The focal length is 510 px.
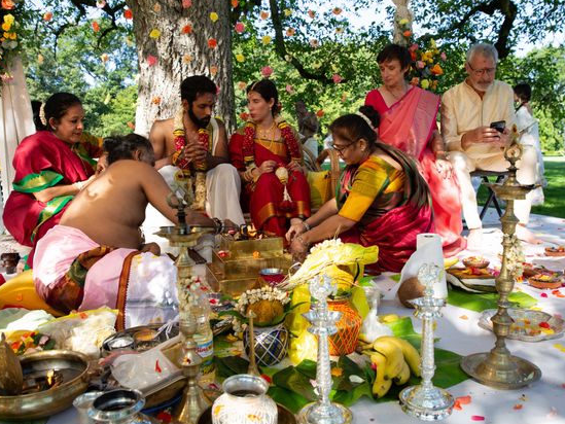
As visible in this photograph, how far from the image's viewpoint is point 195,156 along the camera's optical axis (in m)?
4.62

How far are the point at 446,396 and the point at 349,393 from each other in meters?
0.36

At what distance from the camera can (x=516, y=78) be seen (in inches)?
408

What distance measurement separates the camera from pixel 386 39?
10395 mm

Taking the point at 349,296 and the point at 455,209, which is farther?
the point at 455,209

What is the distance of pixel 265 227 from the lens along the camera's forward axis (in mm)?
4486

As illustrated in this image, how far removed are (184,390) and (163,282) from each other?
0.91 meters

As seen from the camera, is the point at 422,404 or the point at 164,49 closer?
the point at 422,404

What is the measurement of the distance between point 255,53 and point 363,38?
119 inches

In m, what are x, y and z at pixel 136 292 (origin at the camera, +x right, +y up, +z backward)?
(-0.78, -0.43, -2.73)

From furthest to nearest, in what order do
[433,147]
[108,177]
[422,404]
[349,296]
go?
[433,147], [108,177], [349,296], [422,404]

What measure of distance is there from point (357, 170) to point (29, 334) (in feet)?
7.72

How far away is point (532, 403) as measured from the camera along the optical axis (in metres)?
1.99

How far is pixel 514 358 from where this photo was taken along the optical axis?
7.17ft

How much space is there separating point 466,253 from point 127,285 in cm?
297

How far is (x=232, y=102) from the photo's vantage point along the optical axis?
599 centimetres

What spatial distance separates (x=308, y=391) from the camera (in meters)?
2.08

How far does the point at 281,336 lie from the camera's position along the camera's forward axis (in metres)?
2.34

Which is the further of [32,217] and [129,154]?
[32,217]

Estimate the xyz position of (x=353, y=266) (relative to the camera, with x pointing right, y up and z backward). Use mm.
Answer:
(363, -276, -2646)

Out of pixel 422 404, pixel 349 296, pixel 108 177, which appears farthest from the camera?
pixel 108 177

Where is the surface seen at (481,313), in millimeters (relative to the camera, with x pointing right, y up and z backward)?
(1140, -581, -2989)

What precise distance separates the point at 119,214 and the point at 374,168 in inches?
69.0
